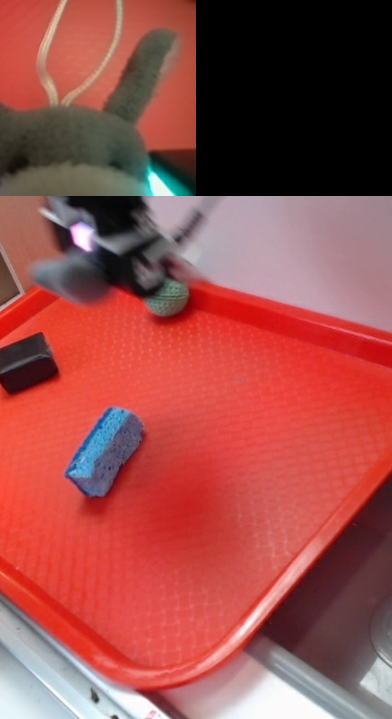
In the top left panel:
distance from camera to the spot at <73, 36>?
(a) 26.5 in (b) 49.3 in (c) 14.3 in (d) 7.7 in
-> d
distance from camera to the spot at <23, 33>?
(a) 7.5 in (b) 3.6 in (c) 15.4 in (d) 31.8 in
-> a
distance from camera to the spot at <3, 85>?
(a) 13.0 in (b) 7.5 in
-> b
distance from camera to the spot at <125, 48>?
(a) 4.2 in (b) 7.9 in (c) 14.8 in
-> b
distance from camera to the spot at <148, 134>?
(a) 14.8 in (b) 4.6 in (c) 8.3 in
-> c
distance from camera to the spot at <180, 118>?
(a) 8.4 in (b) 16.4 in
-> a
